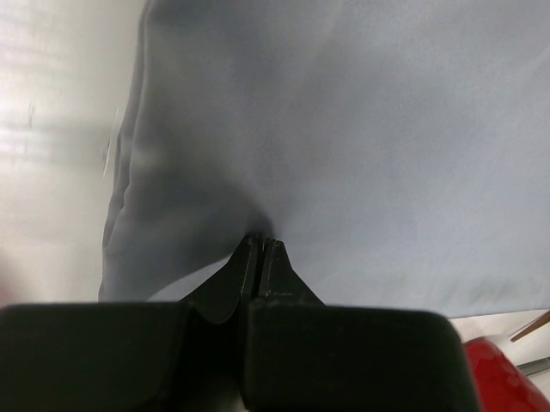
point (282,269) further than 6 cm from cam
Yes.
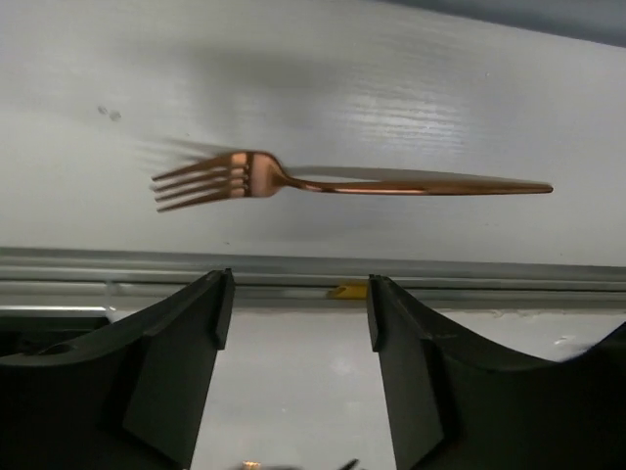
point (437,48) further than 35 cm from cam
No.
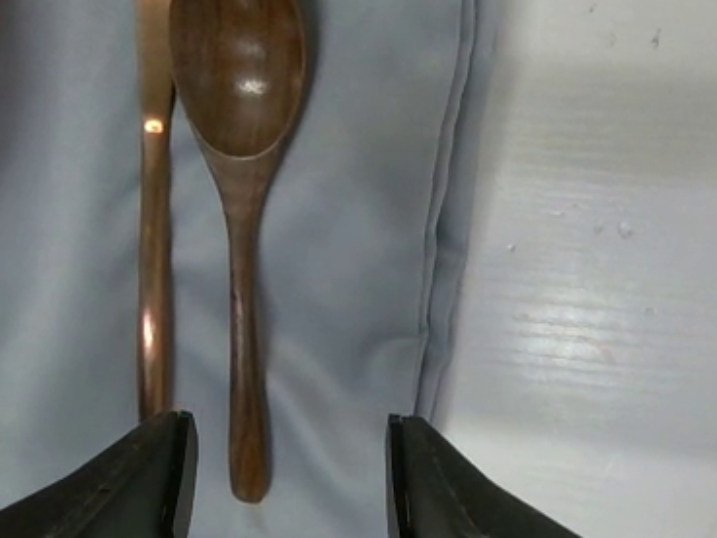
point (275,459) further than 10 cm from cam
Yes.
